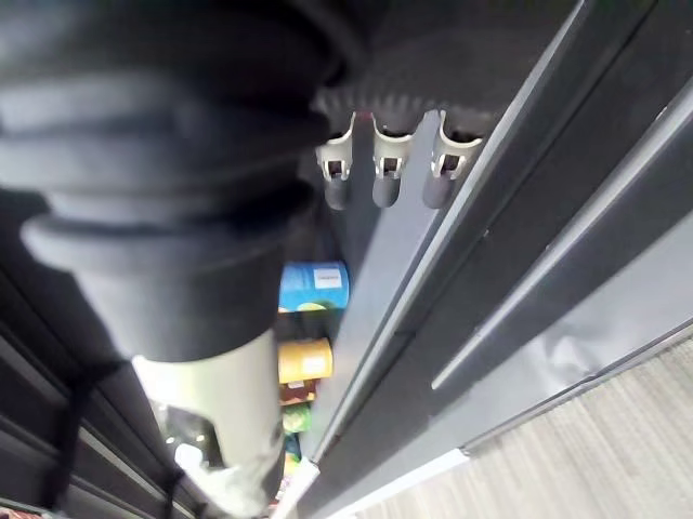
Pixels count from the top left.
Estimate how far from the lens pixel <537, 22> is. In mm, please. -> I'd estimate 61 millimeters.
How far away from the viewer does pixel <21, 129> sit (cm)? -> That's 4.7 centimeters.
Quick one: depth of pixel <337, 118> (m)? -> Approximately 0.100 meters.
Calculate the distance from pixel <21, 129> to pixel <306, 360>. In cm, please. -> It's about 48.7 centimeters.
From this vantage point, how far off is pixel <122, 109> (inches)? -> 1.8 inches or so.
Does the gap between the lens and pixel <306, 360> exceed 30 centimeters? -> Yes.
